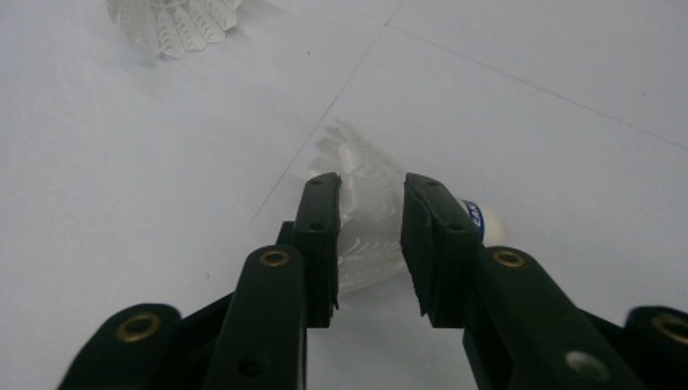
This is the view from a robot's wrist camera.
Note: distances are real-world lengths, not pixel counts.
| distance between the spot at (x=557, y=275) and the spot at (x=164, y=116) | 197 mm |
| the spot at (x=677, y=272) to the spot at (x=511, y=28) dist | 147 mm |
| camera depth of the spot at (x=471, y=254) | 75 mm |
| the spot at (x=145, y=147) to the spot at (x=262, y=112) dist | 58 mm |
| nearest to cam (the spot at (x=557, y=275)|the spot at (x=164, y=116)) | The spot at (x=557, y=275) |
| camera proximity the spot at (x=677, y=272) vs the spot at (x=511, y=28) | The spot at (x=677, y=272) |
| range to the spot at (x=145, y=147) | 168 mm |
